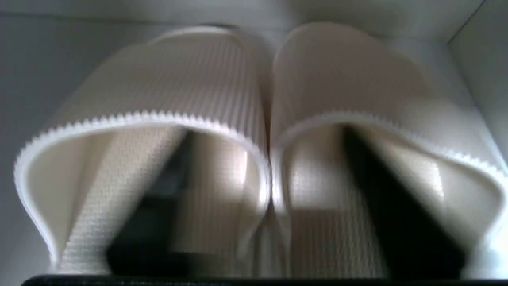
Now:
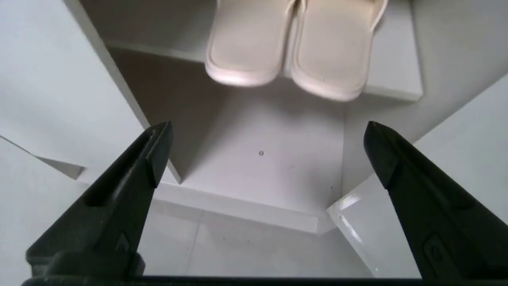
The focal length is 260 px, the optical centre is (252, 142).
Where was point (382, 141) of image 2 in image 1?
on the gripper
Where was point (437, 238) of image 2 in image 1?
on the gripper
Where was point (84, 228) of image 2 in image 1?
on the gripper
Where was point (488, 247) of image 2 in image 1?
on the gripper
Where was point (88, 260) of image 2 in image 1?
on the gripper
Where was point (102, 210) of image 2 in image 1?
on the gripper
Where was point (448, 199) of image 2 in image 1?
on the gripper
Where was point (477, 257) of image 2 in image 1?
on the gripper
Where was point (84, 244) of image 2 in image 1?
on the gripper
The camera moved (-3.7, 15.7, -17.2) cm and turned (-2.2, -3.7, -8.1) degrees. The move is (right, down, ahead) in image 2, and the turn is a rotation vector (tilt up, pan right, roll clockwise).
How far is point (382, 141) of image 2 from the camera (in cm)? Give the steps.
In image 1: it moves with the camera, so can't triangulate
Depth by eye ~ 10.8 cm
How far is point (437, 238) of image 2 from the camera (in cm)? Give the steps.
In image 1: it moves with the camera, so can't triangulate
Depth by eye ~ 7.7 cm
